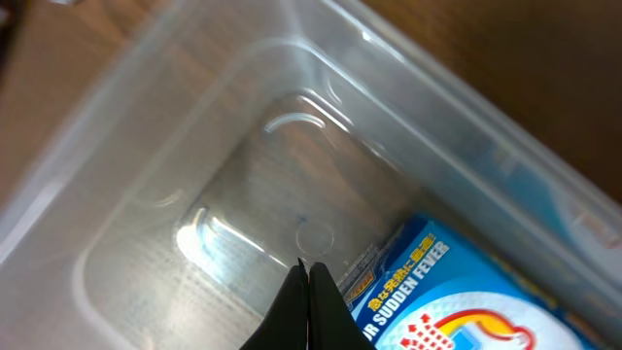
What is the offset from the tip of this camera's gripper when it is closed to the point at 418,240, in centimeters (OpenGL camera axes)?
(5.3, 0.3, -5.6)

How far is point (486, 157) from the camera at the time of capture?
0.563 ft

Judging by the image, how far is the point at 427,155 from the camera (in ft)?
0.566

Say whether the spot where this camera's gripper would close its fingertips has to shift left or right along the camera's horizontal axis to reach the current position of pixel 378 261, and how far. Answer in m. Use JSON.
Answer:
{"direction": "right", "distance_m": 0.037}

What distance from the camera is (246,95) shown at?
0.572 ft

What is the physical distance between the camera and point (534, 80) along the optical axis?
169 mm

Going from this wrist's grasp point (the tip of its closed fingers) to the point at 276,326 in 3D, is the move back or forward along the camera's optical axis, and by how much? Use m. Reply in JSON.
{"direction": "back", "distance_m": 0.035}

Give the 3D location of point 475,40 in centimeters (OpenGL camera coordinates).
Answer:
(9.1, 7.2, -17.0)

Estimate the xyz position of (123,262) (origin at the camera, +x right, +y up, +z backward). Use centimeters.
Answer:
(-10.6, -5.1, -17.9)

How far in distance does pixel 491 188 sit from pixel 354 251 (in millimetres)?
83

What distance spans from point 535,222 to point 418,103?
3.62 inches

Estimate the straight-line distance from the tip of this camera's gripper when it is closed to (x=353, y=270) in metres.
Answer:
0.086

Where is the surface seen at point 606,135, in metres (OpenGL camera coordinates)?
(0.161, 0.021, -0.169)

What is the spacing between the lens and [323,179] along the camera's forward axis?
174 millimetres

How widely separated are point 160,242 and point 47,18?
14.1 centimetres

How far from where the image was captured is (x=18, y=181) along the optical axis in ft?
0.589

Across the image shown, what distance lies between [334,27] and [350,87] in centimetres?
3.3

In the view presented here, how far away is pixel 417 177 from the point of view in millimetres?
173

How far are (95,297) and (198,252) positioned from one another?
2.64 inches

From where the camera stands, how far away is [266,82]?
0.174 metres

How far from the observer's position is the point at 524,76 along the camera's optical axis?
16.9 centimetres

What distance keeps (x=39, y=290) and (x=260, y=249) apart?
0.132 meters
